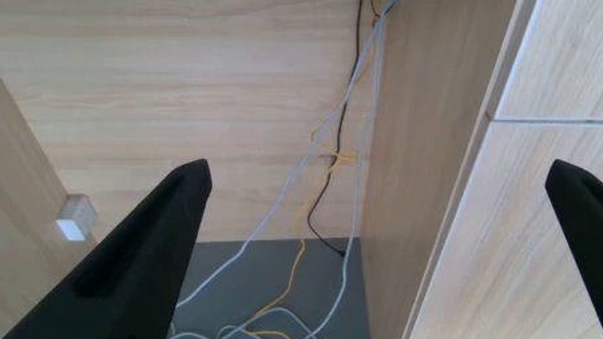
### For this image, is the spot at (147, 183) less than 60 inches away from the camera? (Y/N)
Y.

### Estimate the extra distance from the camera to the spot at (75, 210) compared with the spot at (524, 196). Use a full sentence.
The range offset of the spot at (75, 210) beyond the spot at (524, 196) is 25.8 inches.

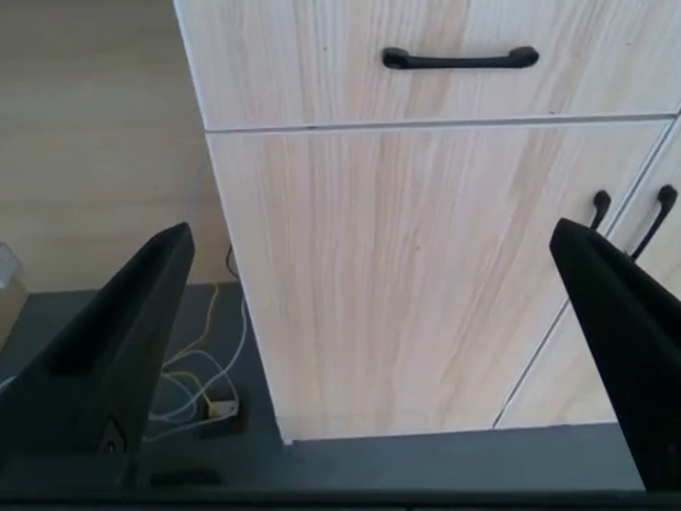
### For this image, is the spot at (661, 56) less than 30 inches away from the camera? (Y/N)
Y.

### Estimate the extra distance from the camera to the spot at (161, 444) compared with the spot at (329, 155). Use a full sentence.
The range offset of the spot at (161, 444) beyond the spot at (329, 155) is 24.0 inches.

